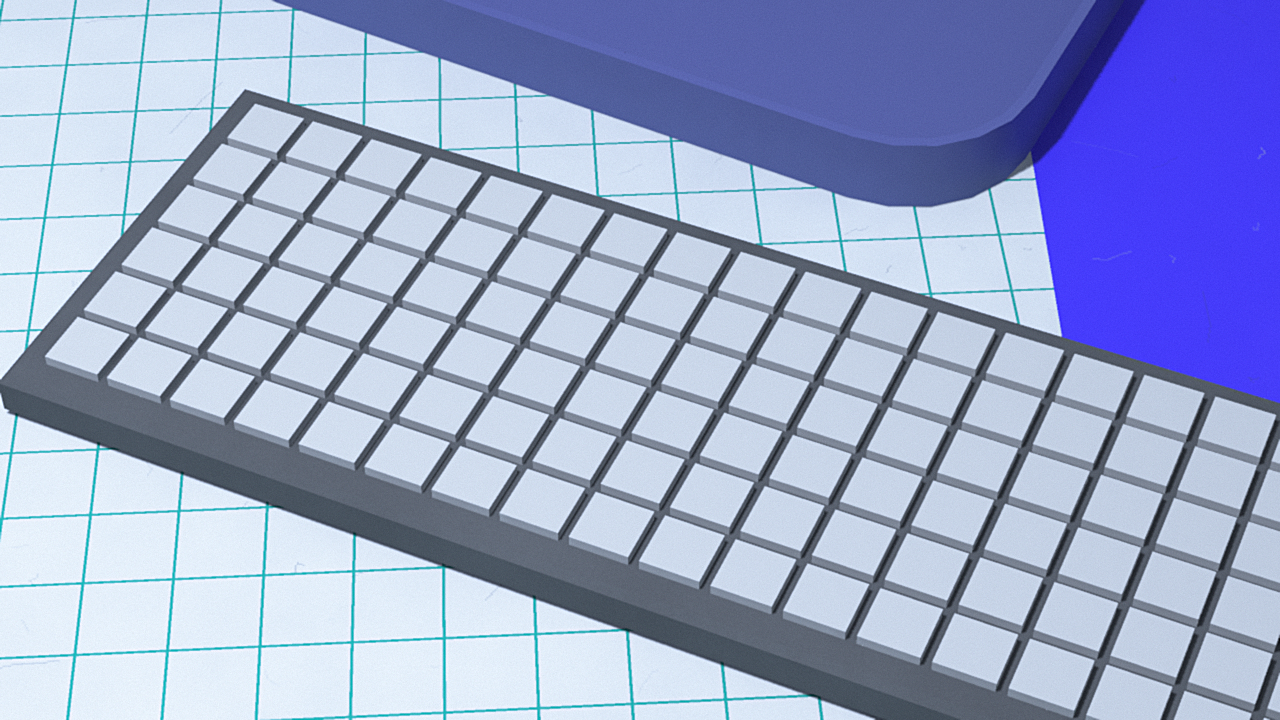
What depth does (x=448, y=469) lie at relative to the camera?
0.675 metres

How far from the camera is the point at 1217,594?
0.650 meters

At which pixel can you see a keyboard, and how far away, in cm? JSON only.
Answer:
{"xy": [681, 431], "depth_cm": 68.4}

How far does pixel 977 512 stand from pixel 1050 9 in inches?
8.69

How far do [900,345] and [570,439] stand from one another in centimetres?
9.3

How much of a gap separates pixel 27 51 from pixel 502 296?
7.69 inches

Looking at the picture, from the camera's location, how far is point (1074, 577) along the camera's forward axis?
0.650 metres

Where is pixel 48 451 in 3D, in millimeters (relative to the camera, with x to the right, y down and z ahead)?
(-155, 24, 702)

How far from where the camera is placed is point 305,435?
2.240ft

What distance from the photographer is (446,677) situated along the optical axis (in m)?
0.651

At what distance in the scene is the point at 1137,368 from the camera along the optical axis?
2.307 ft

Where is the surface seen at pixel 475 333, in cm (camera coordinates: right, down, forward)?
(-4.4, -0.7, 70.8)

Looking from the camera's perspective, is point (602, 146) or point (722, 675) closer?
point (722, 675)

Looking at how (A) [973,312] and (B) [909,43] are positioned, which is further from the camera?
(B) [909,43]

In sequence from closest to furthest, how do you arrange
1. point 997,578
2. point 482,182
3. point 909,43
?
point 997,578 < point 482,182 < point 909,43

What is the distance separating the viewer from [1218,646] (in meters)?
0.636

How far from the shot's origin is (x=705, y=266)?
72.6cm

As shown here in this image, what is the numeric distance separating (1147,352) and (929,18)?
0.148 m
